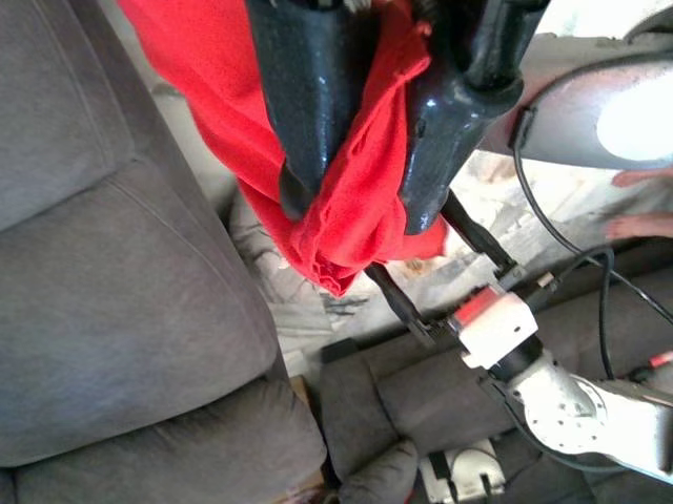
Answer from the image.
nearer to lens (the spot at pixel (136, 412) / the spot at pixel (523, 339)) ... the spot at pixel (523, 339)
the spot at pixel (370, 213)/the spot at pixel (203, 201) farther from lens ... the spot at pixel (203, 201)
the spot at pixel (412, 209) camera range ... 0.074 m
the spot at pixel (398, 143) depth (from camera) ... 0.060 m
the spot at pixel (429, 188) camera depth ... 0.069 m
